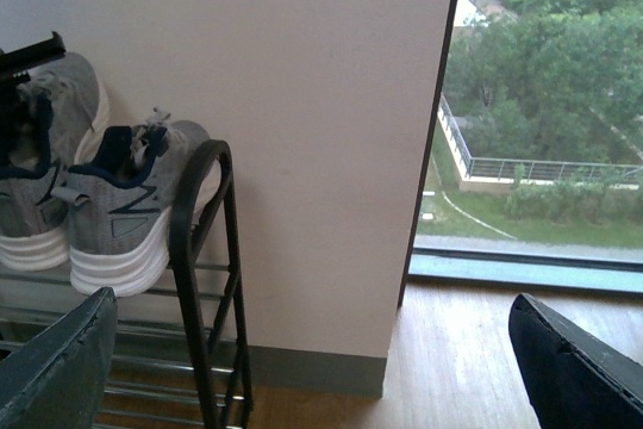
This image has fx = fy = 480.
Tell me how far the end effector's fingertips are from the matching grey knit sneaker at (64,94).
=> 39.4 cm
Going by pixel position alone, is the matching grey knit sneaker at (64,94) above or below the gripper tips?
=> above
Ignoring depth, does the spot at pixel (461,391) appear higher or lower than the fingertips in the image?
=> lower
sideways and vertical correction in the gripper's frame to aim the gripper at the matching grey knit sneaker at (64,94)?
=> left by 19.7 cm / down by 6.1 cm
